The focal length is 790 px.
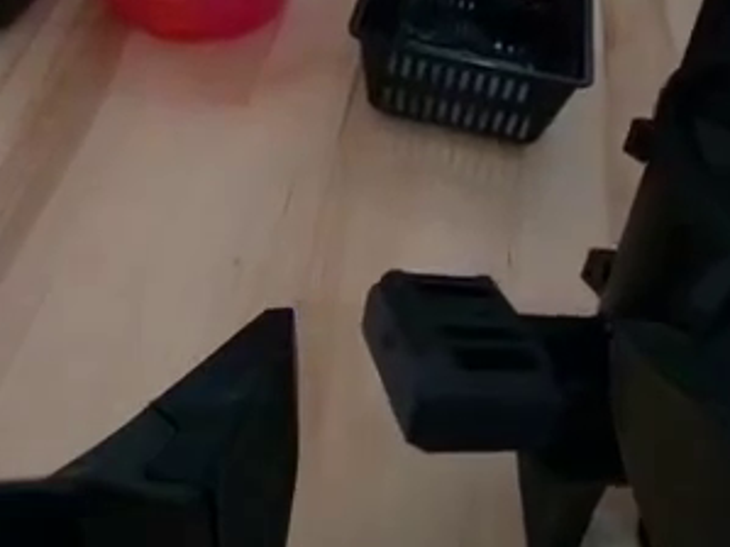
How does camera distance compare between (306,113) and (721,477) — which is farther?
(306,113)

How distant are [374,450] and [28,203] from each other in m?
0.179

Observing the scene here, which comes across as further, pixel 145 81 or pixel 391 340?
pixel 145 81

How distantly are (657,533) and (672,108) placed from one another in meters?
0.129

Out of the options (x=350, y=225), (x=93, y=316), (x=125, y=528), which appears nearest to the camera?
(x=125, y=528)

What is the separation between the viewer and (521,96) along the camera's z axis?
14.04 inches

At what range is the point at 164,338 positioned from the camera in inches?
12.06

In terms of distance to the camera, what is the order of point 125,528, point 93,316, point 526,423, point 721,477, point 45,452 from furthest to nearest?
point 93,316 > point 45,452 > point 526,423 > point 721,477 > point 125,528

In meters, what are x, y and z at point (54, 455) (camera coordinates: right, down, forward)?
(-0.103, 0.060, 0.276)

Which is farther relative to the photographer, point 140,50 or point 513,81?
point 140,50

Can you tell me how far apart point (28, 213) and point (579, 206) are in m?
0.244

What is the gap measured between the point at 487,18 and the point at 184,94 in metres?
0.186

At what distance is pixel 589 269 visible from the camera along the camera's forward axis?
0.792 ft

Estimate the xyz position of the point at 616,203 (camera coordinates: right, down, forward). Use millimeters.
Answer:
(123, -34, 375)

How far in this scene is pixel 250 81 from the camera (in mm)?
401

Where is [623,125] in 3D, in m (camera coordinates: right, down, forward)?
(0.139, -0.079, 0.411)

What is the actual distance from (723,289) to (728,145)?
0.110 ft

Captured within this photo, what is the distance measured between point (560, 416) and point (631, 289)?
0.045 m

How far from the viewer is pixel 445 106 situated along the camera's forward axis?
37.5 cm

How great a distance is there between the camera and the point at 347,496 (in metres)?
0.276

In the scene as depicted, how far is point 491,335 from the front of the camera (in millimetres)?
191

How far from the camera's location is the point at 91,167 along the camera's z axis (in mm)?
355

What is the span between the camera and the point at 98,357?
29.9 cm
